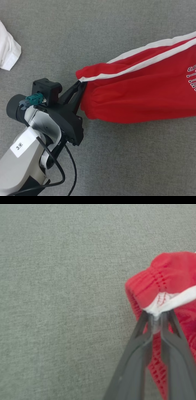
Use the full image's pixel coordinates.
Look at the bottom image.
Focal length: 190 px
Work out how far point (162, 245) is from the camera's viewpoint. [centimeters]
17.4 cm
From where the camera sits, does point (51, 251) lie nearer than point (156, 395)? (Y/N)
N
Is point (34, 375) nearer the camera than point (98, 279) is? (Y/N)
Y
